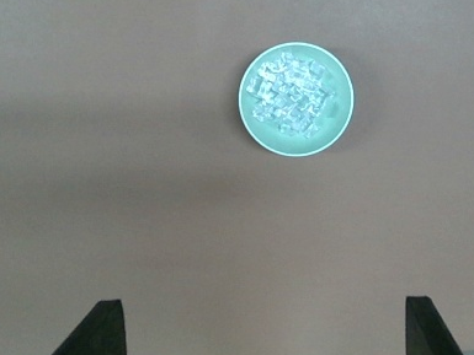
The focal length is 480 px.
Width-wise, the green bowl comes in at 0.13 metres.
